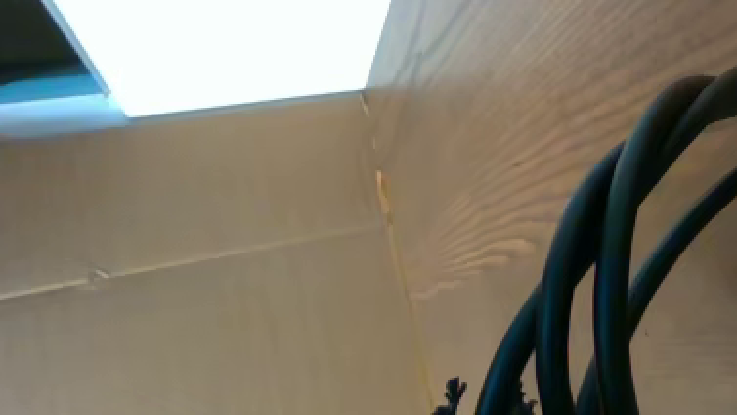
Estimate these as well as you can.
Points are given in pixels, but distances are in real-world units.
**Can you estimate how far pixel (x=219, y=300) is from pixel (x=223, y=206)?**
13.6 centimetres.

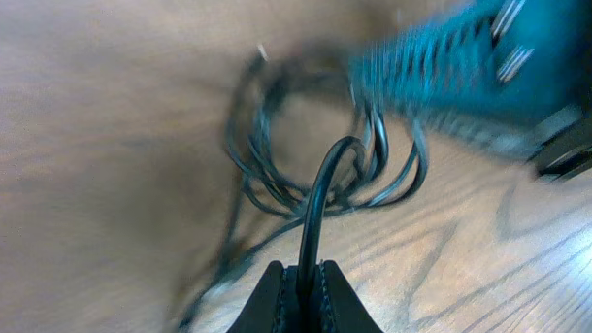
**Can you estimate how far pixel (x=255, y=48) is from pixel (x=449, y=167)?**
22.5 centimetres.

